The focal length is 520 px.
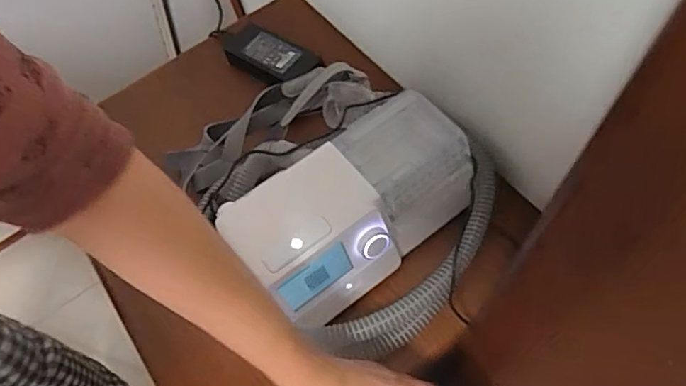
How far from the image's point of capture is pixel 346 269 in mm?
517

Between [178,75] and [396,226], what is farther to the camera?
[178,75]

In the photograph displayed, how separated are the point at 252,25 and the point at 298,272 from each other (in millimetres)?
433

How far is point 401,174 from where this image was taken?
0.499m

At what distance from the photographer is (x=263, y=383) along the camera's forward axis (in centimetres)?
54.1

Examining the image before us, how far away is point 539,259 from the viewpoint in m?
0.353

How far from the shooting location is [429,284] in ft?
1.669

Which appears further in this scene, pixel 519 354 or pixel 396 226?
pixel 396 226

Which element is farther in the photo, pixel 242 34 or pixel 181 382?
pixel 242 34

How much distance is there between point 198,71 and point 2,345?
41.5 centimetres

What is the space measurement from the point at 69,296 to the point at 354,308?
943mm

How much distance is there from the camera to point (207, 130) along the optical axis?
0.667m

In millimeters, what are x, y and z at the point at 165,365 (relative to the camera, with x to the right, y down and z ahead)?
(-191, 186, 560)

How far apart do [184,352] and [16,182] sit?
1.133 feet

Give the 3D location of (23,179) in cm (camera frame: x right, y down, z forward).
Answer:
(-16.4, -0.7, 27.1)

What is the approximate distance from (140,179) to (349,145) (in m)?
0.236

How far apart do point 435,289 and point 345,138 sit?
17.5cm

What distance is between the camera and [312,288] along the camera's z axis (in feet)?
1.647

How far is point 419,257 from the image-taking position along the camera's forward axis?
0.580m

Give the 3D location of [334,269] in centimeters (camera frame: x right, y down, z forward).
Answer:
(-0.8, 7.5, 50.7)

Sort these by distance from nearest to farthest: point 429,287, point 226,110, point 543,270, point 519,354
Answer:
1. point 543,270
2. point 519,354
3. point 429,287
4. point 226,110

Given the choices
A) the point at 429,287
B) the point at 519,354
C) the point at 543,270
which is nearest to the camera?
the point at 543,270

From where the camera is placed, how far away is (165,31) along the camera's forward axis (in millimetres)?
881
